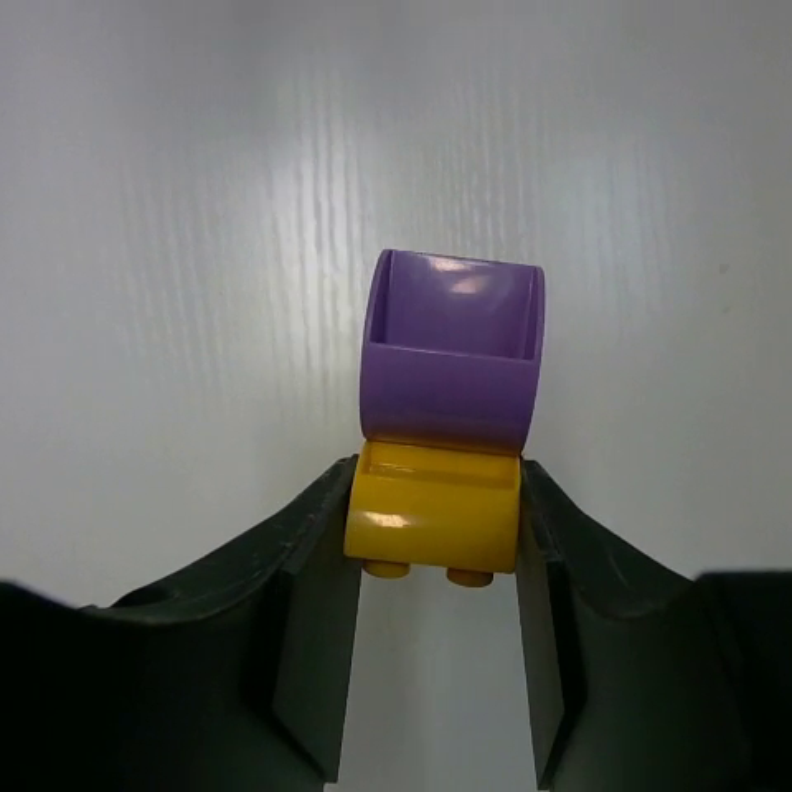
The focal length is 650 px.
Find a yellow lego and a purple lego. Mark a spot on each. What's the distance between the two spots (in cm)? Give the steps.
Yellow lego: pixel (438, 507), depth ~ 11.7 cm
Purple lego: pixel (452, 334), depth ~ 12.3 cm
Difference across the image ~ 3.2 cm
Depth difference = 12.3 - 11.7 = 0.6 cm
Total distance = sqrt(difference across the image**2 + depth difference**2) = sqrt(3.2**2 + 0.6**2) = 3.3 cm
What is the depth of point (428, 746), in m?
0.201
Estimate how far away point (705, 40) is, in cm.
20.6
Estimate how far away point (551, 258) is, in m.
0.202
